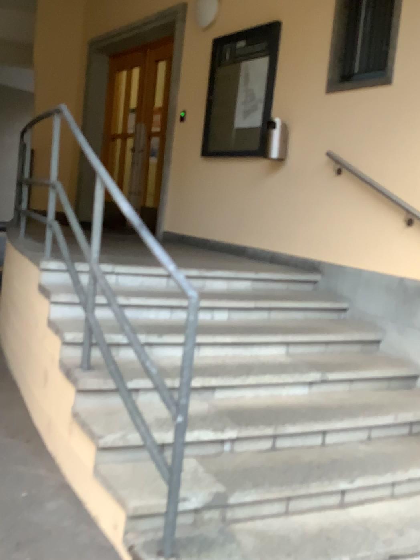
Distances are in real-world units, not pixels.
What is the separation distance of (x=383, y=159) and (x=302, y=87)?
1.04 m

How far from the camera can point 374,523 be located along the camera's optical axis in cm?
281

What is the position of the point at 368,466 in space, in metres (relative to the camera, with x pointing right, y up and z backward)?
(0.77, -0.90, -3.13)

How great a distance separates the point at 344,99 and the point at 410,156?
0.78 metres

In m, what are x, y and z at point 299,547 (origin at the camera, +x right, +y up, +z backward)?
(0.35, -1.05, -2.58)

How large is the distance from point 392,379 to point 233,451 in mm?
1342

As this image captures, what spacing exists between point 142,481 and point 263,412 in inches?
31.8

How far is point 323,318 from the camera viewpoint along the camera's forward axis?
433cm

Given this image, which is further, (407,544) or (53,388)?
(53,388)

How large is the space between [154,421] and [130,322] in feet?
2.45

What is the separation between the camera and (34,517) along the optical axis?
2729 mm

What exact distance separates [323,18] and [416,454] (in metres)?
3.20

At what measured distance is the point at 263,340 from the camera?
3.82m

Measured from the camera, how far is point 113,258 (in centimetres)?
482

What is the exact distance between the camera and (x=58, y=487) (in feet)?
9.81

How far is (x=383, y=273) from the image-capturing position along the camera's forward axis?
4.23 meters

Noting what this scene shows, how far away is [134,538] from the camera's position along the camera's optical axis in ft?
8.18

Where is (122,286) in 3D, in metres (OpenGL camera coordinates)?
(-0.55, -0.04, -3.97)

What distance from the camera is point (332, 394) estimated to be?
3.56 m
